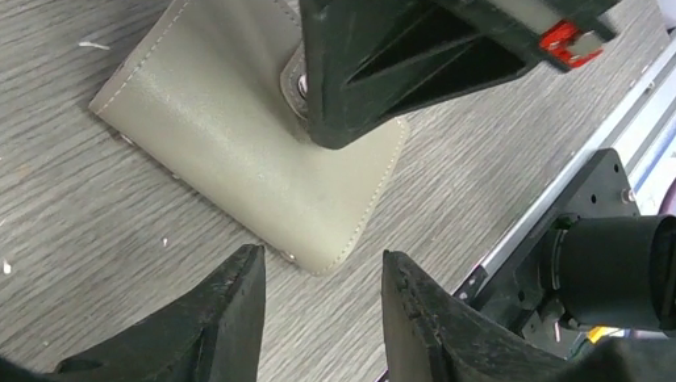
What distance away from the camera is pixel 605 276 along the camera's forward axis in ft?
0.969

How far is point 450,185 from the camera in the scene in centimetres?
29.5

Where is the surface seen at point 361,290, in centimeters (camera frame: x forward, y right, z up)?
(25.1, 1.0, -4.4)

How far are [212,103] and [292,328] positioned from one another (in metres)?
0.097

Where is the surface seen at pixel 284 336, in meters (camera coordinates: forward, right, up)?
(0.224, -0.021, -0.058)

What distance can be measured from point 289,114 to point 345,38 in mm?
58

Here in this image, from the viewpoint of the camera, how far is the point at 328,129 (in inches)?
7.23

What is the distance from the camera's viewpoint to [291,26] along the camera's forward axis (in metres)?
0.206

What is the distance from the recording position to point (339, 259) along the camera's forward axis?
215 millimetres

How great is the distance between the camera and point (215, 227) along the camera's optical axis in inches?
8.27

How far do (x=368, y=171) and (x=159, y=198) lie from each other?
7.9cm

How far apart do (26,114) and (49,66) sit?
1.8cm

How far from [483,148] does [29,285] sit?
23.1 centimetres

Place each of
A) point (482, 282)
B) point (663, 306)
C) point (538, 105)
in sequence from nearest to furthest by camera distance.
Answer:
1. point (663, 306)
2. point (482, 282)
3. point (538, 105)

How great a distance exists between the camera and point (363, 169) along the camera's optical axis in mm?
221

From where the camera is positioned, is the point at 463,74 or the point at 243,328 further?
the point at 463,74

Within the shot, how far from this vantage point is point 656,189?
441mm

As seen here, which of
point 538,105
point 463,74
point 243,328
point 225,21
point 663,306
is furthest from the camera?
point 538,105

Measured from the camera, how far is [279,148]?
198mm

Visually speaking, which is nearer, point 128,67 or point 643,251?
point 128,67

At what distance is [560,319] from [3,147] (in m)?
0.288

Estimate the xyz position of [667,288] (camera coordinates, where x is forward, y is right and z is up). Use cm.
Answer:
(26.7, 15.5, -4.6)
